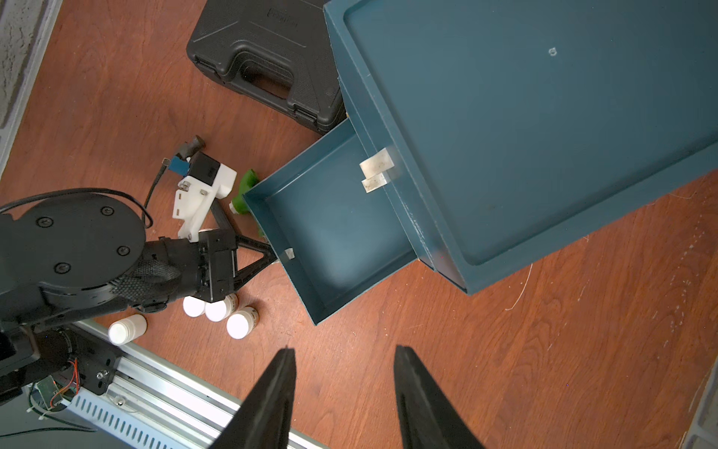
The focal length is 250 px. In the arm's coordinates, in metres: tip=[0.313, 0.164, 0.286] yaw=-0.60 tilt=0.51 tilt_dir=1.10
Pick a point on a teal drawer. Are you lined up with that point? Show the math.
Teal drawer: pixel (334, 241)
Spot straight below the gripper: (365, 268)
Gap right in the image ≈ -0.045 m
Gap up in the image ≈ 0.036 m
Image right, in the arm's axes = (cos(yaw), sin(yaw)) = (cos(-0.60), sin(-0.60)) = (0.825, -0.565)
Image up, in the arm's axes = (-sin(yaw), cos(yaw)) = (0.565, 0.825)
Move = gap right × image right + gap up × image up = -0.045 × (0.825, -0.565) + 0.036 × (0.565, 0.825) = (-0.017, 0.055) m
New position = tip + move = (0.313, 0.164) + (-0.017, 0.055) = (0.296, 0.219) m
Distance to move = √((-0.017)² + 0.055²) = 0.058 m
Lined up (within 0.02 m)? 0.058 ≥ 0.02, so no
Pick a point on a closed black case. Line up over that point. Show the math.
Closed black case: pixel (267, 58)
Spot straight below the gripper: (365, 268)
Gap right in the image ≈ -0.125 m
Gap up in the image ≈ 0.255 m
Image right, in the arm's axes = (cos(yaw), sin(yaw)) = (cos(-0.60), sin(-0.60)) = (0.825, -0.565)
Image up, in the arm's axes = (-sin(yaw), cos(yaw)) = (0.565, 0.825)
Move = gap right × image right + gap up × image up = -0.125 × (0.825, -0.565) + 0.255 × (0.565, 0.825) = (0.041, 0.281) m
New position = tip + move = (0.313, 0.164) + (0.041, 0.281) = (0.354, 0.445) m
Distance to move = √(0.041² + 0.281²) = 0.284 m
Lined up already (within 0.02 m)? 0.284 ≥ 0.02, so no
